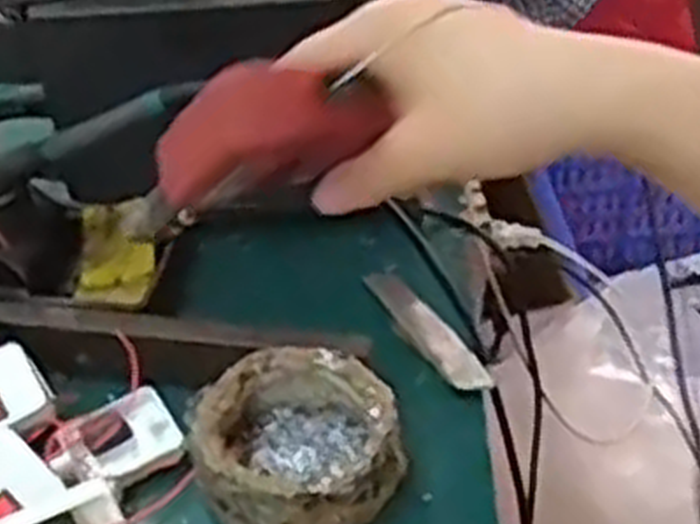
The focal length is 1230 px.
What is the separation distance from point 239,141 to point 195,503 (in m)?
0.20

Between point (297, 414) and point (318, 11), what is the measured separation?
190mm

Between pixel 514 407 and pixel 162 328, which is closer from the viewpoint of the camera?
pixel 162 328

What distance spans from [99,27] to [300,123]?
238 mm

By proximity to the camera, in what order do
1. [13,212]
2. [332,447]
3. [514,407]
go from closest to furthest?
[332,447], [13,212], [514,407]

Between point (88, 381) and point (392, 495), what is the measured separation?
162 mm

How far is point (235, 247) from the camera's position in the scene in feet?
2.20

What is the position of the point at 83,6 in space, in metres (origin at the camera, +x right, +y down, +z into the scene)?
(-0.125, -0.120, 0.604)

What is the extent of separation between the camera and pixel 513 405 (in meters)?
0.77

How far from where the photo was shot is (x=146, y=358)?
23.05 inches

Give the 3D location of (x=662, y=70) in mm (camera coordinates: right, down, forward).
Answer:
(98, -60, 384)

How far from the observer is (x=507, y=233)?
78.6 cm

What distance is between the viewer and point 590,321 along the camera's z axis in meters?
0.88

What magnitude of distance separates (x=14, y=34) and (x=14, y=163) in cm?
6.1

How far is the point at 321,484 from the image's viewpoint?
0.50m

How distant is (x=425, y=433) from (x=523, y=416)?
22.3cm

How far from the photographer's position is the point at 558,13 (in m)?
1.29

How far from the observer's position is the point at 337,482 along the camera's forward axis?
19.90 inches

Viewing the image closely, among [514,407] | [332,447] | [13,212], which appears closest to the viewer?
[332,447]

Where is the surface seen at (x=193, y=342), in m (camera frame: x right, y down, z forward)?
(-0.072, 0.038, 0.581)

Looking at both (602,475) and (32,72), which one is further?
(602,475)

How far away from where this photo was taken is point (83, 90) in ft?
2.05

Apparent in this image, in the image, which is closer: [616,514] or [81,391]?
[81,391]
